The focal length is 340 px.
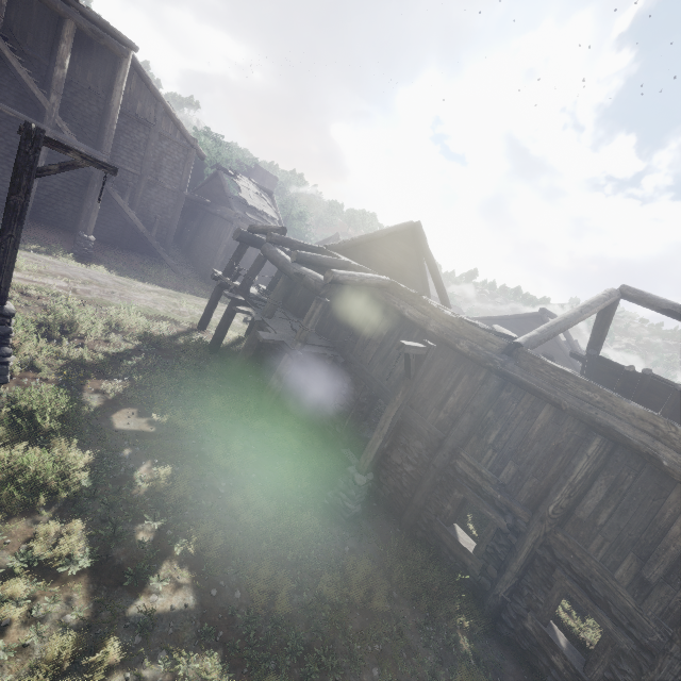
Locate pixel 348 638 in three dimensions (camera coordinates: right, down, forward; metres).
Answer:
(0.13, 5.00, 5.70)

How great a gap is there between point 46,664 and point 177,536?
2.22m

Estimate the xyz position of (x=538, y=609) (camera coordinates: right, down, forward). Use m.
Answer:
(4.03, 5.46, 6.92)

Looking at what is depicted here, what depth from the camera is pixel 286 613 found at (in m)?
5.70

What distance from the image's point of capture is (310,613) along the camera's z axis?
5.81 m

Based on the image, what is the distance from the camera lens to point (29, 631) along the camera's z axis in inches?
164

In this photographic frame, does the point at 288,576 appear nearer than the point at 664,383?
Yes

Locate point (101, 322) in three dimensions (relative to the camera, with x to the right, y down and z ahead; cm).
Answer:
(-860, -63, 1226)

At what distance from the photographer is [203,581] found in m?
5.60

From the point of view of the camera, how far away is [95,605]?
4676 mm

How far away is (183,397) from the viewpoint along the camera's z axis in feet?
33.8

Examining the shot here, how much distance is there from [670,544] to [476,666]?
4051mm

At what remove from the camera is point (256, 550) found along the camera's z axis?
656 centimetres

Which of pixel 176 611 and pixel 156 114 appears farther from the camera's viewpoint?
pixel 156 114

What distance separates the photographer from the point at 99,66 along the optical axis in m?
18.1

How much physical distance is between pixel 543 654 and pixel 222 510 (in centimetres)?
699

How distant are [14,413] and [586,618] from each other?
14.1 m

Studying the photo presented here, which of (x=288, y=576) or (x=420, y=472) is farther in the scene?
(x=420, y=472)

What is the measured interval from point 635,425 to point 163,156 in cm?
2638

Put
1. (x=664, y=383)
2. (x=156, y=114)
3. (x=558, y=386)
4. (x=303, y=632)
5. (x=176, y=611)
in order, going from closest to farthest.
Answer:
(x=176, y=611)
(x=303, y=632)
(x=558, y=386)
(x=664, y=383)
(x=156, y=114)

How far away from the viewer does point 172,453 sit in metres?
7.96

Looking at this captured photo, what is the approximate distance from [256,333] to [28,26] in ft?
64.2

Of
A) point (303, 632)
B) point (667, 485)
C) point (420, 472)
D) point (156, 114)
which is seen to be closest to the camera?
point (303, 632)
